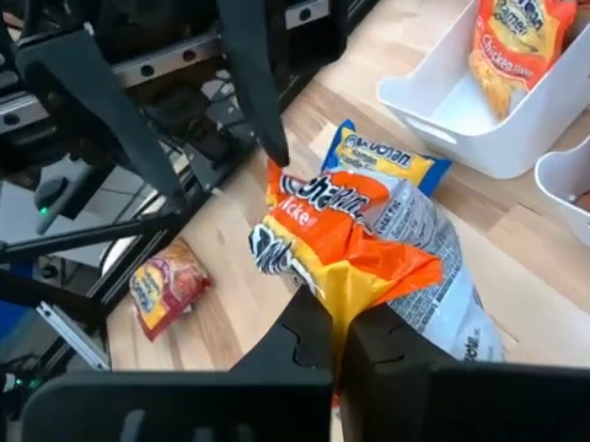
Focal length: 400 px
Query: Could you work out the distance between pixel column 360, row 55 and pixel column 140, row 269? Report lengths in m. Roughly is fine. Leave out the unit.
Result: 0.43
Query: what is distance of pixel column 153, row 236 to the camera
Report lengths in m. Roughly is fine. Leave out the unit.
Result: 0.66
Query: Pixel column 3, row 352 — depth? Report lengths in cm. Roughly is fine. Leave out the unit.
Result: 220
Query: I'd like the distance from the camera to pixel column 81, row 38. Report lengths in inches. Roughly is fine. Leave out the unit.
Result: 6
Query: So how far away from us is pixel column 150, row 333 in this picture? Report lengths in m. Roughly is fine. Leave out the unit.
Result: 0.50
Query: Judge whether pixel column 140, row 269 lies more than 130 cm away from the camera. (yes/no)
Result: No
